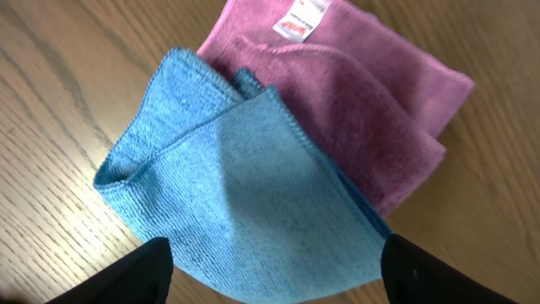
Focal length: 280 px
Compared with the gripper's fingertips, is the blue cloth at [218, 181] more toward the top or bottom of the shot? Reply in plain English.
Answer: The blue cloth at [218, 181] is closer to the top edge than the gripper's fingertips.
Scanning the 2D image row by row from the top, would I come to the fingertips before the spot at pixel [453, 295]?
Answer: Yes.
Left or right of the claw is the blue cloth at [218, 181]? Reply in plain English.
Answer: To line up with the blue cloth at [218, 181], the gripper must shift left.
